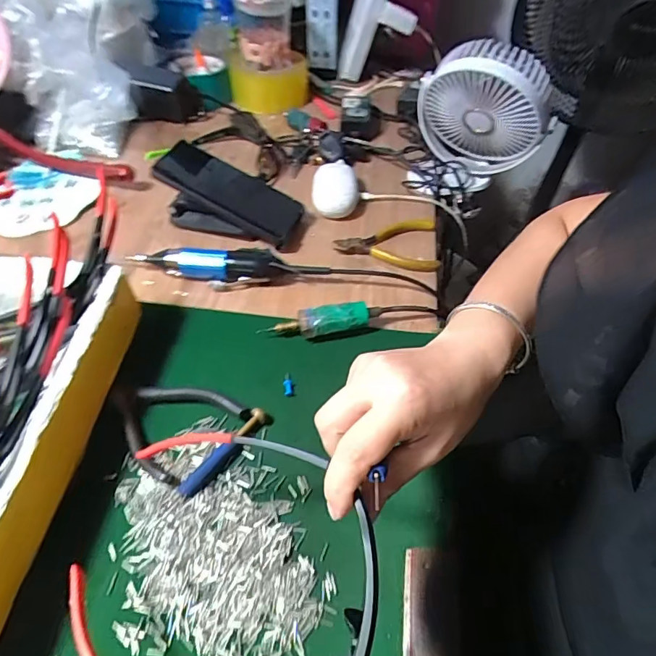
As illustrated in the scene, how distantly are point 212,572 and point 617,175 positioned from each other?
1.375 metres

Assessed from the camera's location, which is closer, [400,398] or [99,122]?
[400,398]

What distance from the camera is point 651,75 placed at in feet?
2.643

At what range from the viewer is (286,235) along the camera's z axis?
0.530 m

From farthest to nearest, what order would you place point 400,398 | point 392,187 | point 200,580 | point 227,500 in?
point 392,187 → point 227,500 → point 200,580 → point 400,398

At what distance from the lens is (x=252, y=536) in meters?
0.325

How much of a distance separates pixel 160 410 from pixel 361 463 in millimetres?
241

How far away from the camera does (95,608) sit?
0.300 m

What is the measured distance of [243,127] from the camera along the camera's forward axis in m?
0.703

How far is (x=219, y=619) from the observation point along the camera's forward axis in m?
0.293

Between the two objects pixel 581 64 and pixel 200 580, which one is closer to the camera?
pixel 200 580

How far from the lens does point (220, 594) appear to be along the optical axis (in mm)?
302

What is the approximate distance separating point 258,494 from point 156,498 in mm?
76

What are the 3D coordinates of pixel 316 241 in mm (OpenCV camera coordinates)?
(-13, -104, 548)

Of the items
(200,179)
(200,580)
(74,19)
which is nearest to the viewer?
(200,580)

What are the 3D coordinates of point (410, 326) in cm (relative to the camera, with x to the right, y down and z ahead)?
(8.4, -0.2, 46.2)

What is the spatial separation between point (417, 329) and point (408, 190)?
0.239 m

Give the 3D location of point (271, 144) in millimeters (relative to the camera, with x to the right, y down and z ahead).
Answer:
(-84, -275, 685)

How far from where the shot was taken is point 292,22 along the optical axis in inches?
34.72

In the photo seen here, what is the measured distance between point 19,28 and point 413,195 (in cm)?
60.6

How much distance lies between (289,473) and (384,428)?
163mm

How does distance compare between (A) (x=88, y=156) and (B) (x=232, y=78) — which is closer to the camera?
(A) (x=88, y=156)

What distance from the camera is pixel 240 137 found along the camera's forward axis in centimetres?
71.1
